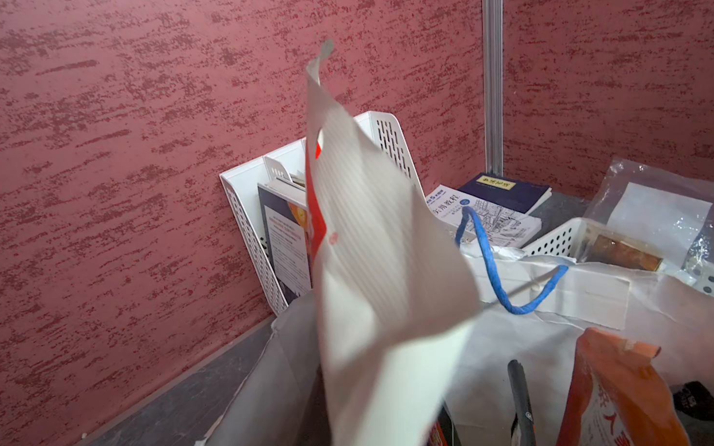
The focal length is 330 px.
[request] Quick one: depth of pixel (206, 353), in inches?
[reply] Approx. 23.9 in
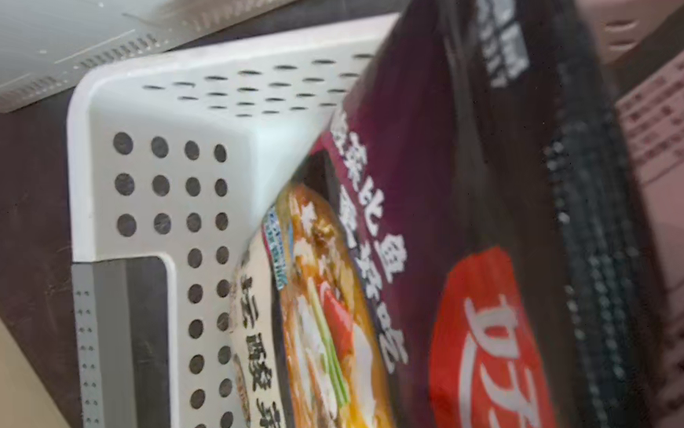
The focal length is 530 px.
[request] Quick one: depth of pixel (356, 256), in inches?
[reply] Approx. 4.4 in
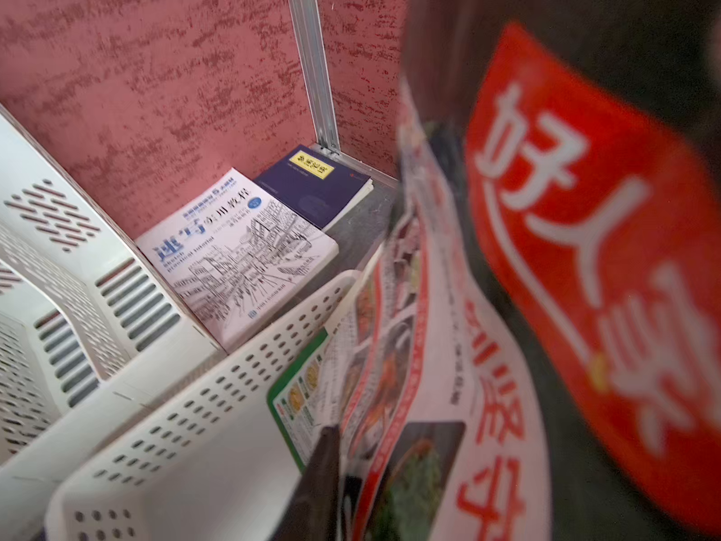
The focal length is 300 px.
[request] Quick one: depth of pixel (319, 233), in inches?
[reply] Approx. 17.3 in
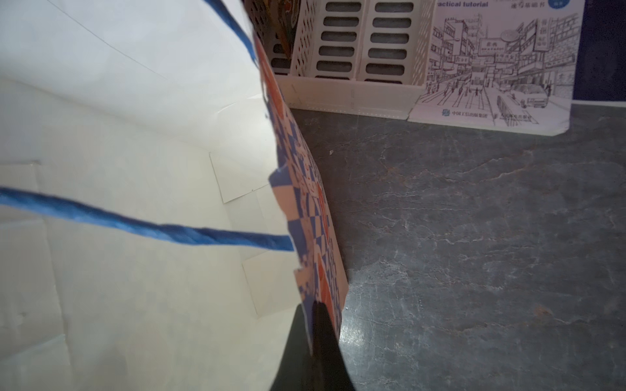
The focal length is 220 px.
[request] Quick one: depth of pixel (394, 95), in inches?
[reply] Approx. 10.7 in
